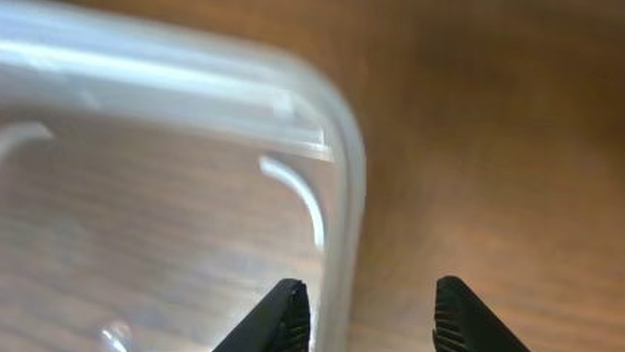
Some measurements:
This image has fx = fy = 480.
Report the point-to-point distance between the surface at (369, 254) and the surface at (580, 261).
approximately 0.078 metres
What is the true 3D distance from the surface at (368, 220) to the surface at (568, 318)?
approximately 0.081 metres
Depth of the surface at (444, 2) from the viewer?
approximately 0.177 metres
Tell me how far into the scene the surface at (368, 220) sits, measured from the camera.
approximately 0.183 metres
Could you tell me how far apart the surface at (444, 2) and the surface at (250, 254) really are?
approximately 0.124 metres
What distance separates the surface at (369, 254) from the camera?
approximately 0.182 metres
